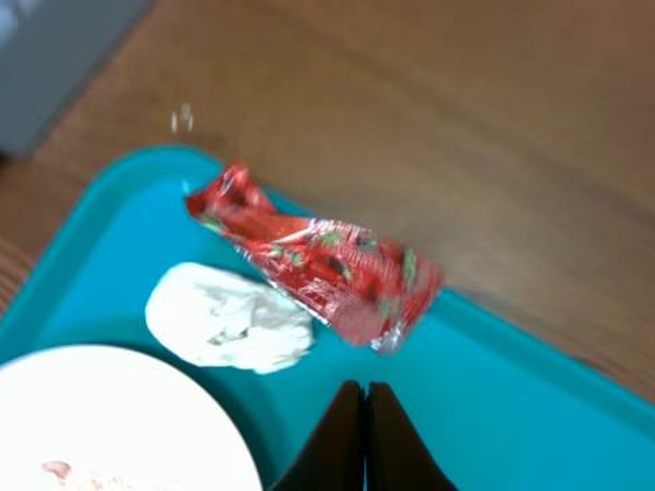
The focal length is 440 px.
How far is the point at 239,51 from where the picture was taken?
275 mm

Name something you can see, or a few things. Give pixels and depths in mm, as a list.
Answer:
- small red printed wrapper [319, 262]: 219 mm

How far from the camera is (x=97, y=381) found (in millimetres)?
240

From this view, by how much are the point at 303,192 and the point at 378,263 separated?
0.068 metres

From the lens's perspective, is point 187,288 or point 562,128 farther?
point 562,128

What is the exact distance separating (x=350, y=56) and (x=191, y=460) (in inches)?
9.57

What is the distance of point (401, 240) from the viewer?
25.1 centimetres

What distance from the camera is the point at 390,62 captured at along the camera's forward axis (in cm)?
26.6

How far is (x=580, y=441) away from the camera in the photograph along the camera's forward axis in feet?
0.744

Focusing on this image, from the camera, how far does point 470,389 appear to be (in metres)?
0.235

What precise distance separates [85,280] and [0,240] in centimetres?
5.9

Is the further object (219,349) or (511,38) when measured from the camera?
(511,38)

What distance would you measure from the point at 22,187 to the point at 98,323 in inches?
3.79

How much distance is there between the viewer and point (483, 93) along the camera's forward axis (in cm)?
25.9

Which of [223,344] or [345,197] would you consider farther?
[345,197]

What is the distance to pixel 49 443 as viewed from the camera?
243 millimetres

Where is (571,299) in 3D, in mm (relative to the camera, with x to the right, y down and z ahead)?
(138, 30, 239)

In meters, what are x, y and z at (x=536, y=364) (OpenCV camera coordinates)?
(0.115, 0.065, 0.232)
